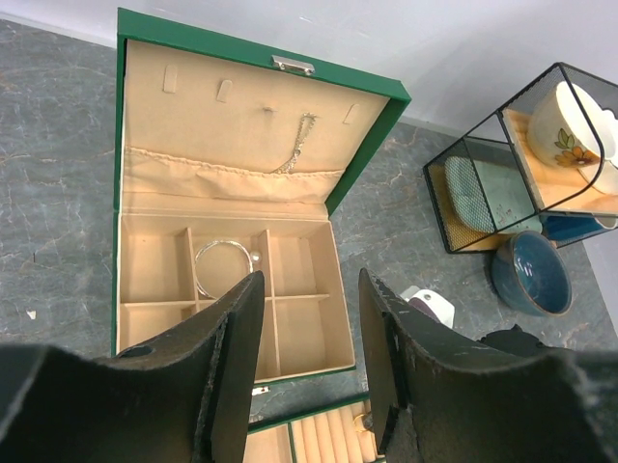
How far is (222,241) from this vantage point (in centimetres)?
42.6

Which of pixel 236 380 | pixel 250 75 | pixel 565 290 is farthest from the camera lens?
pixel 565 290

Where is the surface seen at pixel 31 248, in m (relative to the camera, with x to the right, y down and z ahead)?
(-0.267, 0.015, 0.352)

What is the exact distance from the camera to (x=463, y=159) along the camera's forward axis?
23.51 inches

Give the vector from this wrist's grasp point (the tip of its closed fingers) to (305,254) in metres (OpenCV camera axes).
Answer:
(-0.010, 0.008, 0.330)

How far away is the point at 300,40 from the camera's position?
522 mm

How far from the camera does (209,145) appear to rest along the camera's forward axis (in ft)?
1.09

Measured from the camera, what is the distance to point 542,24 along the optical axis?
1.791 ft

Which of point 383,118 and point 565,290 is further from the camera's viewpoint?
point 565,290

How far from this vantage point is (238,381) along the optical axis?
0.328 feet

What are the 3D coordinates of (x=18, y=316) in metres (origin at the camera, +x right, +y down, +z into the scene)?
(-0.261, 0.074, 0.330)

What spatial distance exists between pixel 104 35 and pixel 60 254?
28.5cm

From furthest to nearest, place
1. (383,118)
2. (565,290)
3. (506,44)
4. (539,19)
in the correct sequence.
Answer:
(565,290)
(506,44)
(539,19)
(383,118)

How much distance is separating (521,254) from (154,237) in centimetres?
57.6

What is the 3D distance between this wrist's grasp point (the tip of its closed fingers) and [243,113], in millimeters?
213

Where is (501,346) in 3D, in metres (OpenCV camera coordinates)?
(0.126, 0.077, 0.253)

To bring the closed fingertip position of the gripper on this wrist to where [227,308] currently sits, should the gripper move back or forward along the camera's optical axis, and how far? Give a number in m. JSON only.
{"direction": "back", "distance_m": 0.046}

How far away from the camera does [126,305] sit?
341 millimetres

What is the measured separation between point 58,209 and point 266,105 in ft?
0.78

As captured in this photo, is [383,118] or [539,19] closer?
[383,118]

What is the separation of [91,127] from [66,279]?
0.17m

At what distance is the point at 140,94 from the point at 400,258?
0.40m

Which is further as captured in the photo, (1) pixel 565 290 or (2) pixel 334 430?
(1) pixel 565 290

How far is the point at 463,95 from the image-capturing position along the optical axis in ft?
2.21

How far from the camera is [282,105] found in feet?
1.05

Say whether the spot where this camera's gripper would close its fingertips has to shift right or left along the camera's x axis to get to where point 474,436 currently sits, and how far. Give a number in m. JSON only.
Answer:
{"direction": "right", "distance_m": 0.023}
